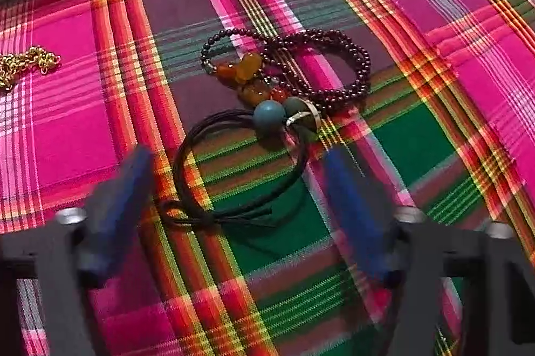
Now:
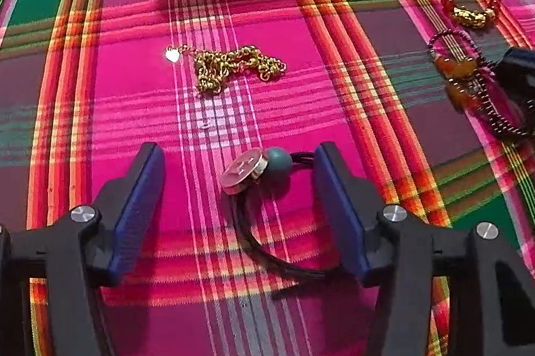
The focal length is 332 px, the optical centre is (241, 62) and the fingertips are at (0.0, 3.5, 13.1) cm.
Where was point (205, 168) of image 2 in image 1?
out of view
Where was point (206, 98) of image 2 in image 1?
[2, 95]
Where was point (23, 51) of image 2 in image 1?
out of view
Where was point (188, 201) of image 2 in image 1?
out of view
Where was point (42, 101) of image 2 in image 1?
out of view
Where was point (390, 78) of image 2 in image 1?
[161, 55]
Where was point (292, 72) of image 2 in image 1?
[67, 63]
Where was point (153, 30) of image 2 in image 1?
out of view
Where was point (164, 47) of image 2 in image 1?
out of view
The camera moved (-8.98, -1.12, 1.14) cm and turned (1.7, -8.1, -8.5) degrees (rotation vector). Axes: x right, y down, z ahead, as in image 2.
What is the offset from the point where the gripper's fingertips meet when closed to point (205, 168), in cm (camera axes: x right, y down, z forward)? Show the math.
In image 1: out of view, so can't triangulate
Estimated depth ≈ 12.4 cm
Right of the camera ≈ -1.4 cm
Down from the camera ≈ 4.2 cm
Offset = (right, down, depth) - fingertips = (-1.4, 4.2, 12.4) - (0.0, 3.5, 13.1) = (-1.4, 0.7, -0.7) cm
Would the fingertips close on that exact spot? yes
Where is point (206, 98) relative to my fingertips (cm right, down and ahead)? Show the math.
In image 1: (2, 95)
Lens distortion: too large to triangulate
Estimated depth ≈ 14.4 cm
Right of the camera = (x - centre x) * depth / focal length = (206 - 241) * 14.4 / 332 = -1.5 cm
Down from the camera = (y - centre y) * depth / focal length = (98 - 62) * 14.4 / 332 = 1.6 cm
Offset = (right, down, depth) - fingertips = (-1.5, 1.6, 14.4) - (0.0, 3.5, 13.1) = (-1.5, -1.9, 1.3) cm
Would the fingertips close on that exact spot? no
